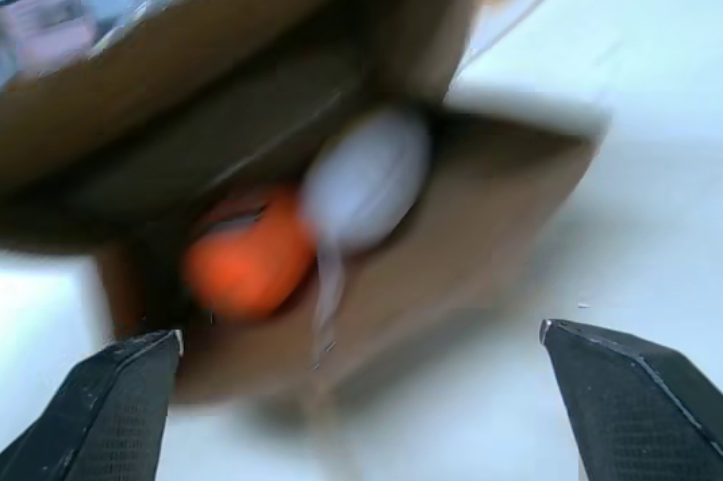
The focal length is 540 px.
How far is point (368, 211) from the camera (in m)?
0.219
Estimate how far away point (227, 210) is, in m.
0.242
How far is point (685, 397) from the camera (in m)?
0.067
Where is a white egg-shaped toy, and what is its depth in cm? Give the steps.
Position in the image: (362, 184)
Opposite edges: (332, 142), (405, 215)
Span in pixels = sqrt((405 - 332)**2 + (215 - 142)**2) = 103 px
Real span ~ 4.5 cm
Depth = focal length * real span / span in pixels = 540 * 4.5 / 103 = 23.6 cm
